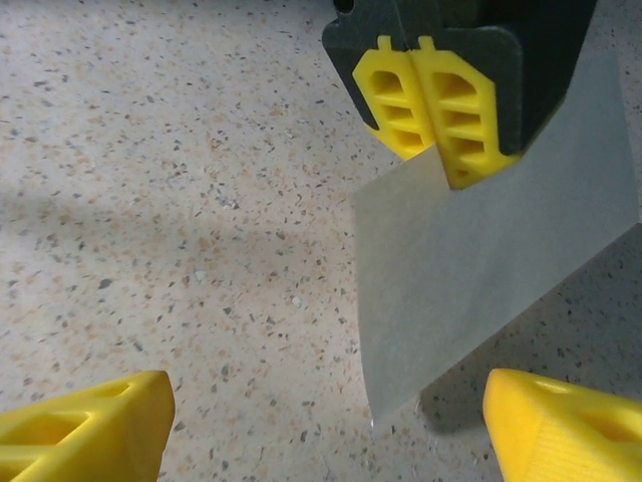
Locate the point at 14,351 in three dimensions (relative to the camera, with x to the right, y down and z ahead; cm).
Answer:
(-11.1, 3.9, 14.0)

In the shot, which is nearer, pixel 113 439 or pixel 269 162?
pixel 113 439

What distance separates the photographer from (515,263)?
0.17 meters

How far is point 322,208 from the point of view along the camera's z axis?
0.600 feet

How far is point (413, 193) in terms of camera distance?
0.12m

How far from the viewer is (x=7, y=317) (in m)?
0.14

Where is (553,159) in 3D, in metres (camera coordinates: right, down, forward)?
(0.100, -0.037, 0.170)

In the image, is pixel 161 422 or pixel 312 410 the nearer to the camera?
pixel 161 422

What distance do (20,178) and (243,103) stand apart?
0.10 m

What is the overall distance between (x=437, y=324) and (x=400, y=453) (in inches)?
2.12

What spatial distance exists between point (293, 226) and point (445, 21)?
113 mm

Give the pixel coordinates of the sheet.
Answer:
[482, 271]

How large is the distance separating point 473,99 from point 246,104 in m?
0.13

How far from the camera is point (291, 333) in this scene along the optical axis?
6.35 inches

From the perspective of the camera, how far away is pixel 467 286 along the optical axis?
15.3cm

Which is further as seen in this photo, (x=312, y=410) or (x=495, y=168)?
(x=312, y=410)

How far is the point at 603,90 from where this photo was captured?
0.18 meters

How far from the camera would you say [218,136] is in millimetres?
185
